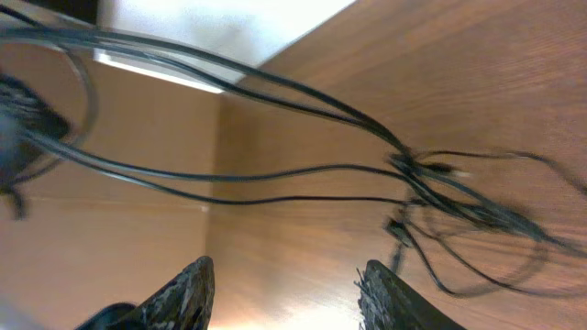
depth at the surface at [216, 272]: 0.899 metres
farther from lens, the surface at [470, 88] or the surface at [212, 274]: the surface at [470, 88]
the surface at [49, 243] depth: 0.785 metres
